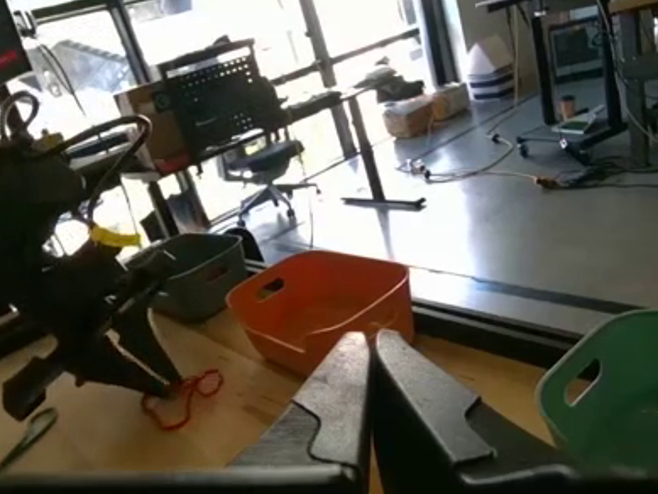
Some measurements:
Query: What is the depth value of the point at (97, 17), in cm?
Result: roughly 348.9 centimeters
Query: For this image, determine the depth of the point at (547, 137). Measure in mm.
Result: roughly 3597 millimeters
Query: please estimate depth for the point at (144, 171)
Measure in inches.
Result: roughly 91.8 inches
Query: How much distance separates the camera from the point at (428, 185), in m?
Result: roughly 3.710 meters
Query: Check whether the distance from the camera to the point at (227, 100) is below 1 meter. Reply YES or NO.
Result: NO
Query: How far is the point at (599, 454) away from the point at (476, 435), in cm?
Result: roughly 25.6 centimeters
